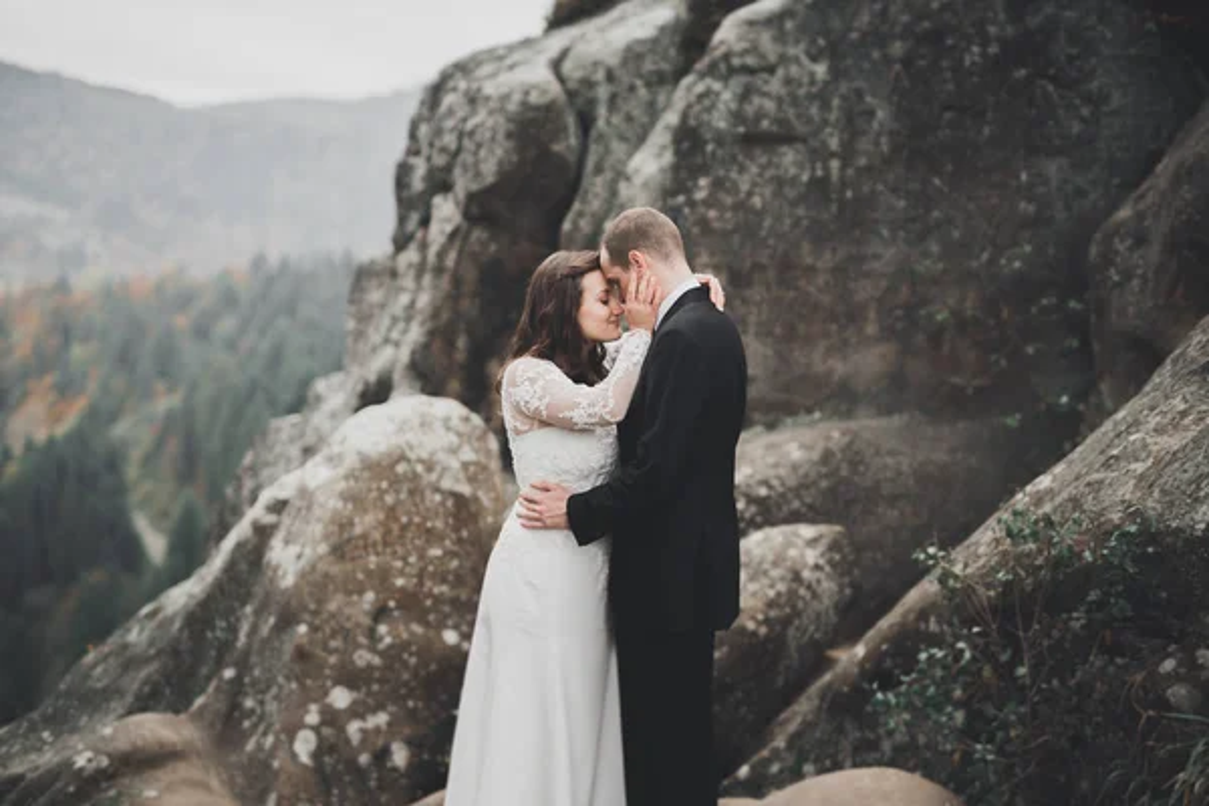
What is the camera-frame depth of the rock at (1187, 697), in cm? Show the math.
Edge pixels: (1165, 697), (1205, 697)
Physical span parallel to the image plane ≈ 16.9 cm
Span in pixels = 1205 - 1165 = 40 px
Focal length ≈ 960 px
Distance from the camera = focal length · physical span / span in pixels = 960 · 16.9 / 40 = 405.6 cm
